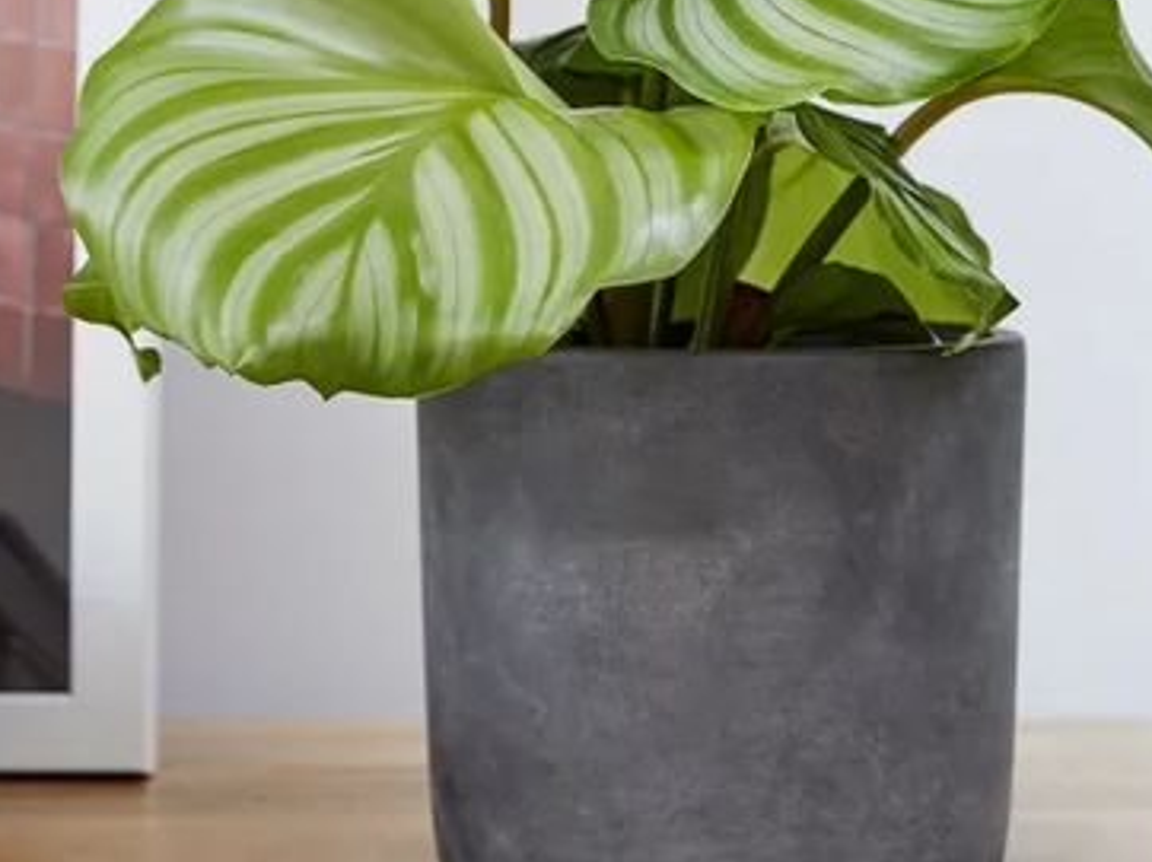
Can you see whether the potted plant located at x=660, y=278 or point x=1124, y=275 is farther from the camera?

point x=1124, y=275

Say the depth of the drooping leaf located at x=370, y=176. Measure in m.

1.08

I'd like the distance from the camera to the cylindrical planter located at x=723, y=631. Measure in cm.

118

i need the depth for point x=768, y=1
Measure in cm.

110

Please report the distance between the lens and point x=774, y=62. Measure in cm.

109

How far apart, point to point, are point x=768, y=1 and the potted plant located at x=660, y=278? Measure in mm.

72

